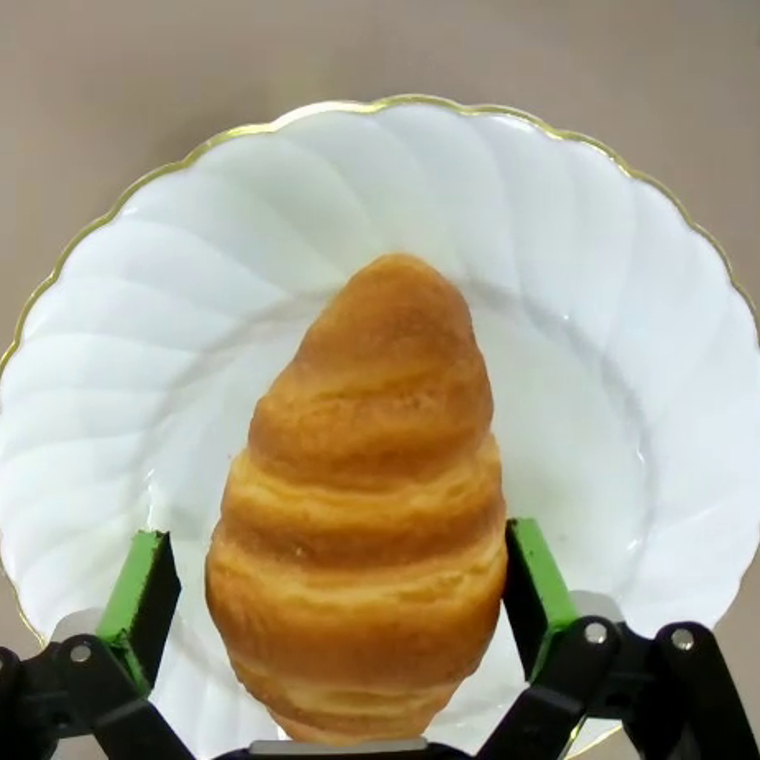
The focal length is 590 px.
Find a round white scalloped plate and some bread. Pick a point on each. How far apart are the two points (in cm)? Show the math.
Round white scalloped plate: at (275, 217), depth ≈ 12.0 cm
Bread: at (359, 497), depth ≈ 11.0 cm
Gap in the image plane ≈ 5.8 cm
Depth gap = 12.0 − 11.0 = 1.0 cm
Straight-line distance = √(gap in the image plane² + depth gap²) = √(5.8² + 1.0²) = 5.9 cm
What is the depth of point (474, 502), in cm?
11.3
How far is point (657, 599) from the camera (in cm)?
14.8
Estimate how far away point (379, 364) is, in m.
0.109
